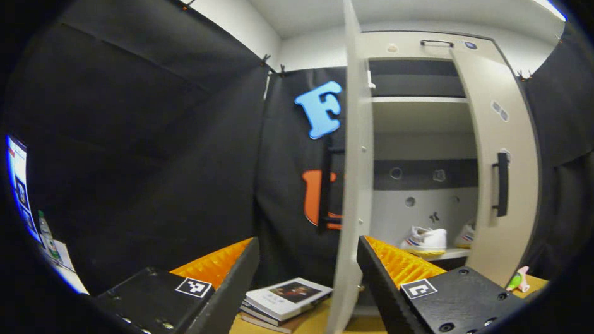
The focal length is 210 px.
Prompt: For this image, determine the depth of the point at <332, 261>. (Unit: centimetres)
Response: approximately 76.4 cm

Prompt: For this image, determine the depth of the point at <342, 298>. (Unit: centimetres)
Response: approximately 14.9 cm

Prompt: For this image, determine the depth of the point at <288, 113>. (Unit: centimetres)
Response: approximately 97.1 cm

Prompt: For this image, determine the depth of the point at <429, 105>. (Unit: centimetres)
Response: approximately 36.5 cm

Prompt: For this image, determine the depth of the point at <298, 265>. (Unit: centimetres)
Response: approximately 80.6 cm

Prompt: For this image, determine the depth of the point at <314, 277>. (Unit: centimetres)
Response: approximately 77.5 cm

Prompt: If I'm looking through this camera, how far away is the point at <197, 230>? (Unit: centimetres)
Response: approximately 63.7 cm

